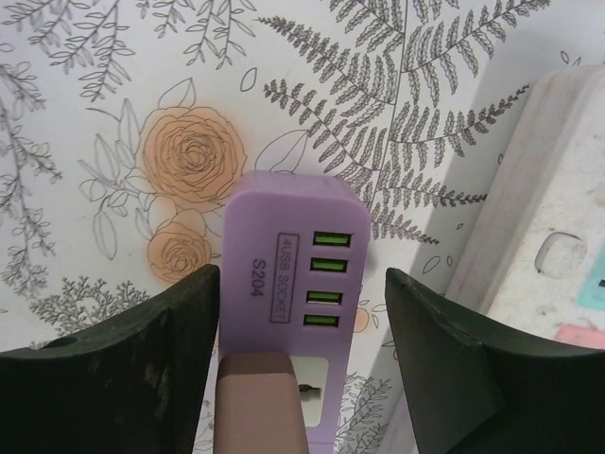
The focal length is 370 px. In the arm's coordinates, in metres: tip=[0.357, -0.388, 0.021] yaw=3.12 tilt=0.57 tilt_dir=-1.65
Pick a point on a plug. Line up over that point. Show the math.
Plug: at (260, 406)
Spot straight below the gripper: (302, 274)
Offset right in the picture ≈ -0.014 m
Offset up in the picture ≈ -0.022 m
Picture right, in the arm's axes = (cos(yaw), sin(yaw)) = (cos(3.12), sin(3.12)) = (-1.000, 0.022)
Picture up, in the arm's axes = (-sin(yaw), cos(yaw)) = (-0.022, -1.000)
Move = offset right * picture right + offset up * picture up = -0.014 * (-1.000, 0.022) + (-0.022) * (-0.022, -1.000) = (0.014, 0.022) m
New position = tip + move = (0.357, -0.388) + (0.014, 0.022) = (0.371, -0.366) m
Distance to move = sqrt(0.014^2 + 0.022^2) = 0.026 m
Already lined up (within 0.02 m)? 0.026 >= 0.02, so no
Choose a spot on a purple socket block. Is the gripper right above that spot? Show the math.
Purple socket block: at (293, 213)
Spot straight below the gripper: (302, 274)
Offset right in the picture ≈ -0.004 m
Offset up in the picture ≈ 0.032 m
Picture right, in the arm's axes = (cos(yaw), sin(yaw)) = (cos(3.12), sin(3.12)) = (-1.000, 0.022)
Picture up, in the arm's axes = (-sin(yaw), cos(yaw)) = (-0.022, -1.000)
Move = offset right * picture right + offset up * picture up = -0.004 * (-1.000, 0.022) + 0.032 * (-0.022, -1.000) = (0.003, -0.032) m
New position = tip + move = (0.357, -0.388) + (0.003, -0.032) = (0.360, -0.420) m
Distance to move = sqrt(0.003^2 + (-0.032)^2) = 0.032 m
Lined up (within 0.02 m)? 0.032 >= 0.02, so no
